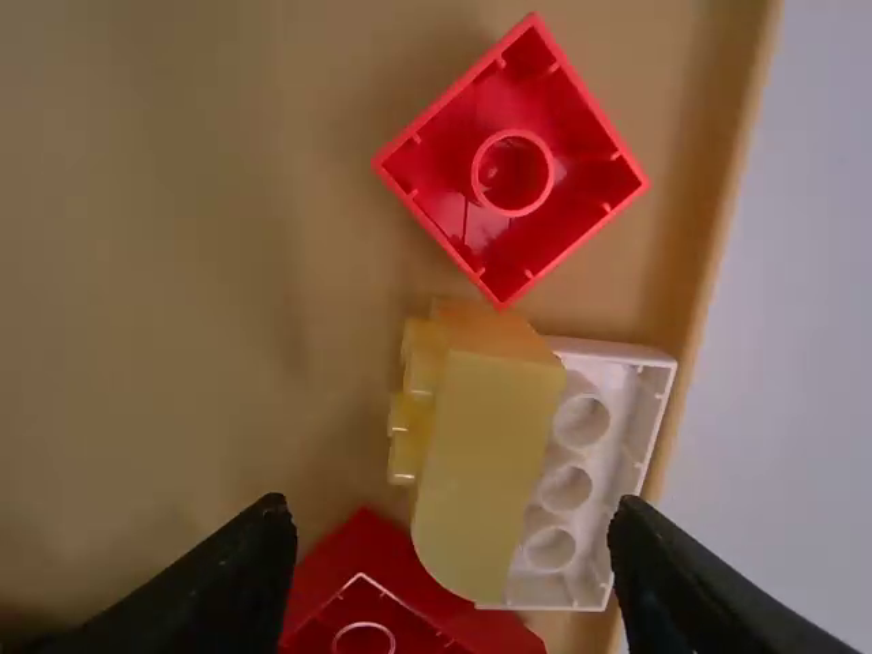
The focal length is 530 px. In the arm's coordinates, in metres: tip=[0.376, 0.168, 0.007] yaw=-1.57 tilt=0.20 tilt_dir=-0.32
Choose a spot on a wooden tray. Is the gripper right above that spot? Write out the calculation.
Wooden tray: at (207, 312)
Going straight down, the gripper lands at: (450, 525)
Gap right in the picture ≈ -0.047 m
Gap up in the picture ≈ 0.034 m
Picture right, in the arm's axes = (cos(yaw), sin(yaw)) = (cos(-1.57), sin(-1.57)) = (0.001, -1.000)
Picture up, in the arm's axes = (-sin(yaw), cos(yaw)) = (1.000, 0.001)
Move = gap right × picture right + gap up × picture up = -0.047 × (0.001, -1.000) + 0.034 × (1.000, 0.001) = (0.034, 0.047) m
Target = tip + move = (0.376, 0.168) + (0.034, 0.047) = (0.410, 0.215) m
Distance to move = √(0.034² + 0.047²) = 0.058 m
Lined up (within 0.02 m)? 0.058 ≥ 0.02, so no
